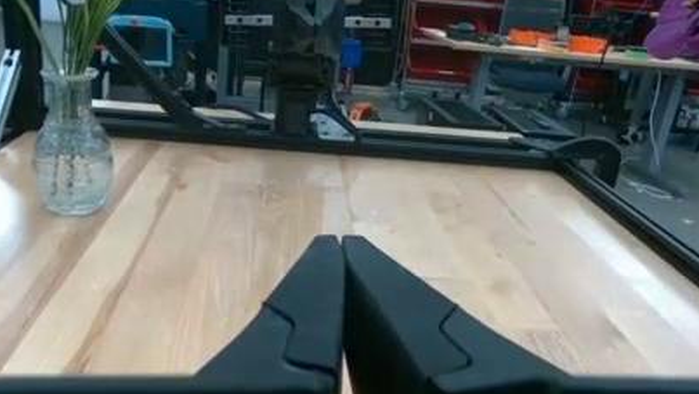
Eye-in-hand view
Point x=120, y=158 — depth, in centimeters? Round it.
66 centimeters or so.
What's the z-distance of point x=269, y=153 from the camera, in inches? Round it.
Approximately 29 inches.
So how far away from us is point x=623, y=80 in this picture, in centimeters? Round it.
I'd estimate 417 centimeters.
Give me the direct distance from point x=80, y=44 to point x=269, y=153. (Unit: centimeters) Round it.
32 centimeters or so.
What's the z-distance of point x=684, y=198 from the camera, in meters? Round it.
3.31 meters.
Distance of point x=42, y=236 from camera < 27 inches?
yes
